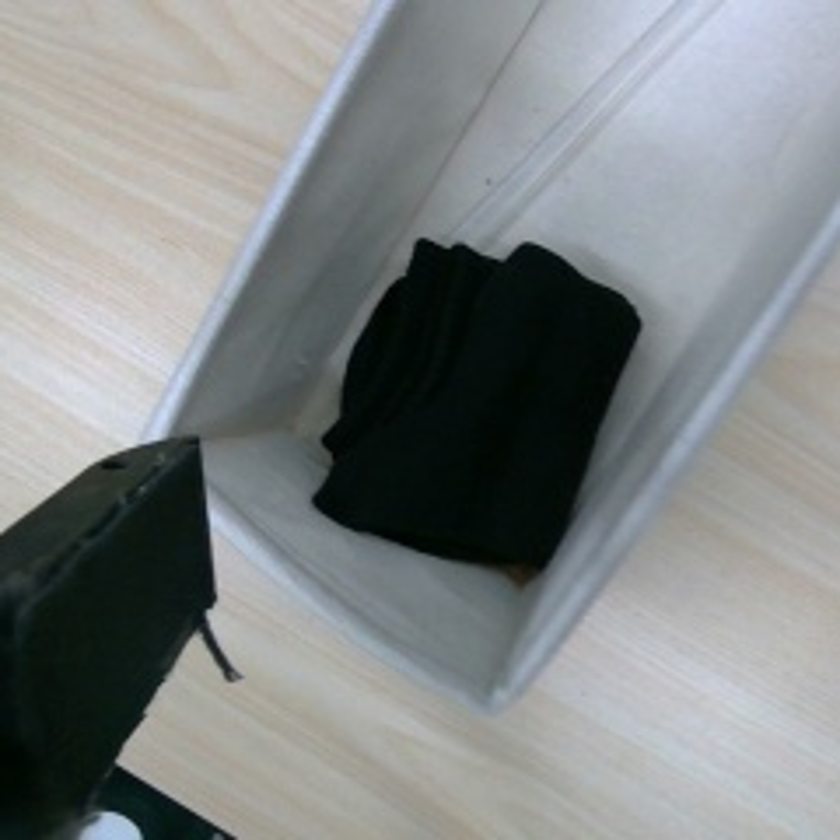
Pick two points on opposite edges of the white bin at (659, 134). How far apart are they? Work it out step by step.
Real span ≈ 10.3 cm
Edges: (326, 99), (747, 370)
Span in pixels = sqrt((747 - 326)^2 + (370 - 99)^2) = 501 px
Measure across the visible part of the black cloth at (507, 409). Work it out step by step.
Real span ≈ 8.1 cm
Edges: (355, 354), (592, 440)
Span in pixels = sqrt((592 - 355)^2 + (440 - 354)^2) = 252 px
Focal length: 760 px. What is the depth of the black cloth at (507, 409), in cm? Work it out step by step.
Depth = focal length * real span / span in pixels = 760 * 8.1 / 252 = 24.4 cm
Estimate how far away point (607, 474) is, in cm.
23.6
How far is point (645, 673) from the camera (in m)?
0.261
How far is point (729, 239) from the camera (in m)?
0.243
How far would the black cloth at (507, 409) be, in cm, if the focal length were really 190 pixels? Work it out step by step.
Depth = focal length * real span / span in pixels = 190 * 8.1 / 252 = 6.1 cm
